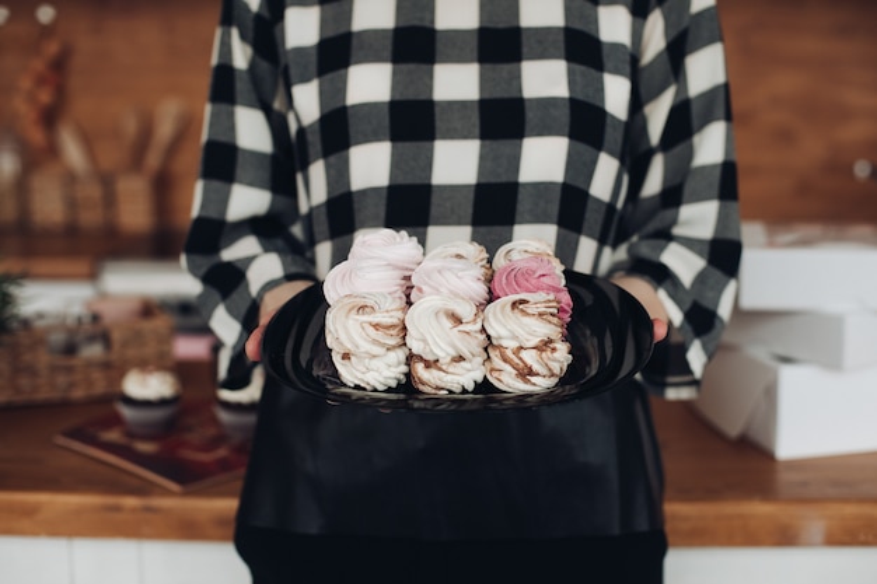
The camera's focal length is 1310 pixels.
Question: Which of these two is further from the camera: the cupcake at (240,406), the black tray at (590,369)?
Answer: Ranking the cupcake at (240,406) and the black tray at (590,369) by depth, the farther comes out as the cupcake.

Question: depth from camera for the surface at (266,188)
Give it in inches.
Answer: The surface at (266,188) lies at roughly 47.6 inches from the camera.

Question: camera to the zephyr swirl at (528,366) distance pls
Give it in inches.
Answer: Along the camera's viewing axis, the zephyr swirl at (528,366) is 40.4 inches out.

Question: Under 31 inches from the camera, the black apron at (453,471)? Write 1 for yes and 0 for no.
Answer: 0

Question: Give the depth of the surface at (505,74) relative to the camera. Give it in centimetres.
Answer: Relative to the camera, the surface at (505,74) sits at a depth of 114.5 centimetres.

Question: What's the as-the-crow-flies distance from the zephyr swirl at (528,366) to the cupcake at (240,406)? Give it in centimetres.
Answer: The zephyr swirl at (528,366) and the cupcake at (240,406) are 40.9 centimetres apart.

